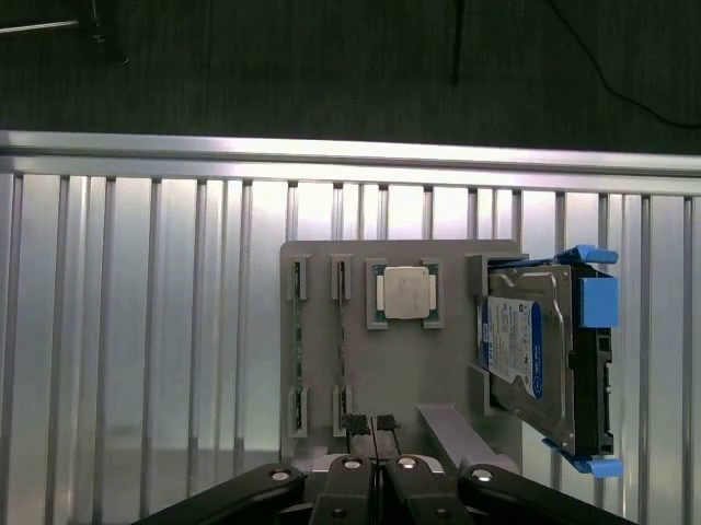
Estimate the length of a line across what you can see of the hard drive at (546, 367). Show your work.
Real size ≈ 10.1 cm
Endpoints: (545, 436), (549, 264)
Size in the image = √((549 - 545)² + (436 - 264)²) = 172 px
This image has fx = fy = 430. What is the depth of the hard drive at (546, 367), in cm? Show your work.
Depth = focal length × real size / size in the image = 430 × 10.1 / 172 = 25.2 cm
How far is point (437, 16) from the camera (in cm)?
126.5
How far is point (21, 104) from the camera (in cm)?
119.9
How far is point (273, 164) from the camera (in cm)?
38.0
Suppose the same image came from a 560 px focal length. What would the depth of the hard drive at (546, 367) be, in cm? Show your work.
Depth = focal length × real size / size in the image = 560 × 10.1 / 172 = 32.9 cm
